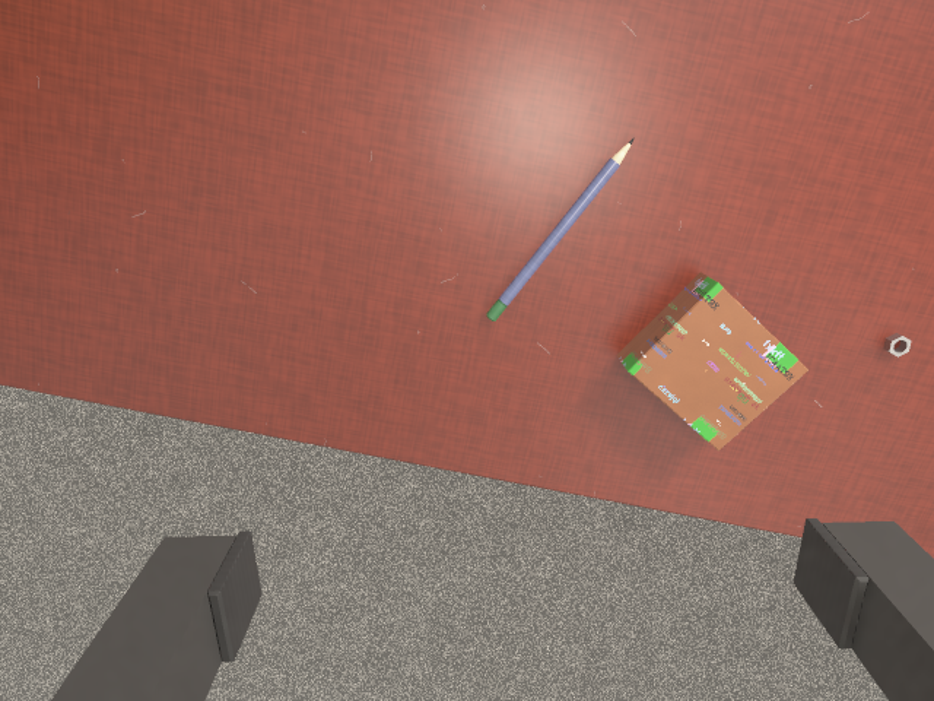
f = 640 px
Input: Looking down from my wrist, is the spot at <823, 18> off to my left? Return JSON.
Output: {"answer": false}
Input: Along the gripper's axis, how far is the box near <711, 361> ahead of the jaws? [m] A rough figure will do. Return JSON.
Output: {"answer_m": 0.27}
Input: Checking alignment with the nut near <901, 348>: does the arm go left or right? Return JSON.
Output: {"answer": "right"}
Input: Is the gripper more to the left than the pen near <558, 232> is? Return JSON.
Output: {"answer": true}
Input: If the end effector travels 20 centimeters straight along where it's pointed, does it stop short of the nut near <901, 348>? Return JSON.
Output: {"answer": true}
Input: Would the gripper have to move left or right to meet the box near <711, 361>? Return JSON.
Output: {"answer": "right"}
